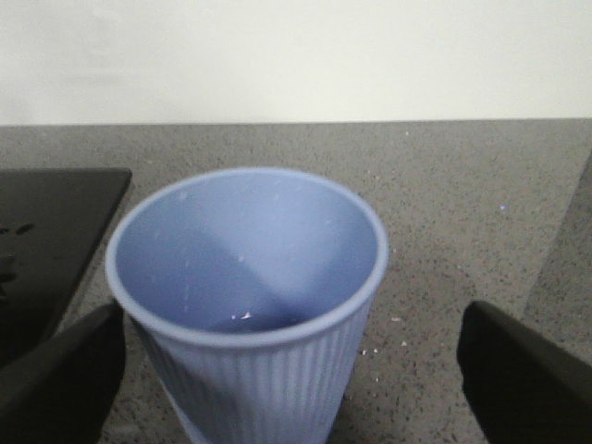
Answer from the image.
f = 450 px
the light-blue cup offset left or right - left: 2.3 cm
TCP to the light-blue cup along tool axis - 7.2 cm
